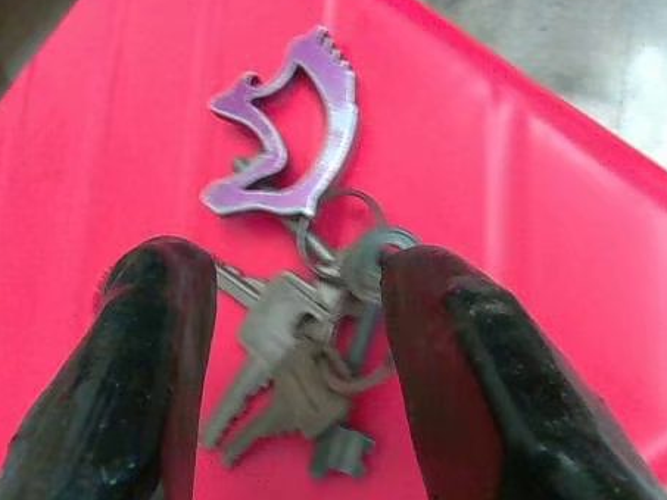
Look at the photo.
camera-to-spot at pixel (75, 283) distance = 194 millimeters.
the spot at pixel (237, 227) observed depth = 167 millimeters.
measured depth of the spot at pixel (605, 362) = 115 millimeters.
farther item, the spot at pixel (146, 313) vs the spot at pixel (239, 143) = The spot at pixel (239, 143).
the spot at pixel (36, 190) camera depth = 213 millimeters.
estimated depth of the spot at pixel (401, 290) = 91 millimeters.
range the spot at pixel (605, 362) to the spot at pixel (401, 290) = 50 millimeters.
